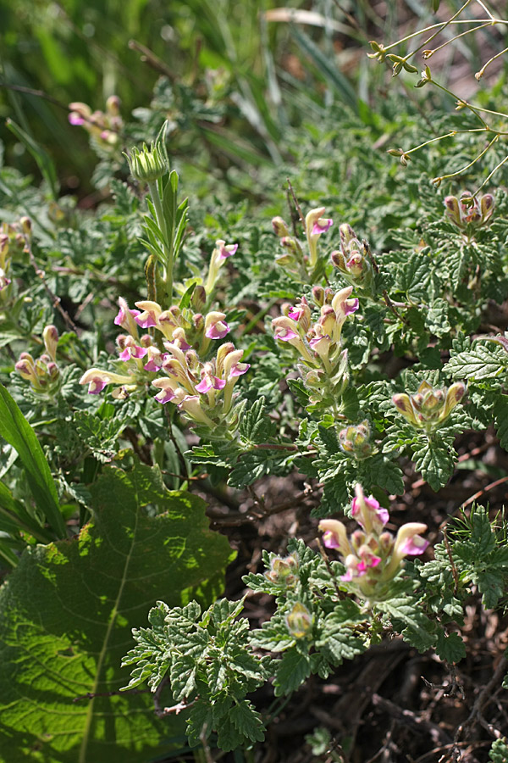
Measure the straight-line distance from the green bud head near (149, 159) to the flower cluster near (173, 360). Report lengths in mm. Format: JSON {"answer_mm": 91}
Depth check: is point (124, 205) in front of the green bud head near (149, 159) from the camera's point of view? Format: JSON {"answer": false}
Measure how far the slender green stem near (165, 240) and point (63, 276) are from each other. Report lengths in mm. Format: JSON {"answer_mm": 128}
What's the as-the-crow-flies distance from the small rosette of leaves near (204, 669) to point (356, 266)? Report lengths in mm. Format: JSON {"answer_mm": 175}
